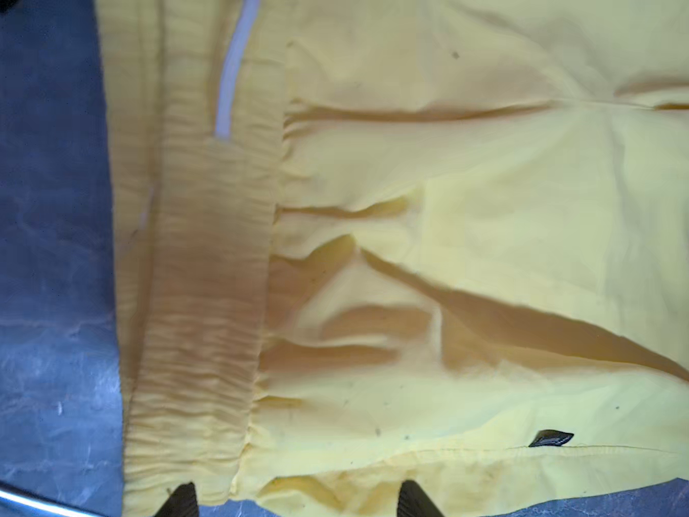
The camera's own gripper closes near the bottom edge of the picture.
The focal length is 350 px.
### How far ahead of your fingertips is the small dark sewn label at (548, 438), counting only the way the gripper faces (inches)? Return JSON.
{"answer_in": 4.6}

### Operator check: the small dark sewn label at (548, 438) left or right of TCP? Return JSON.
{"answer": "right"}

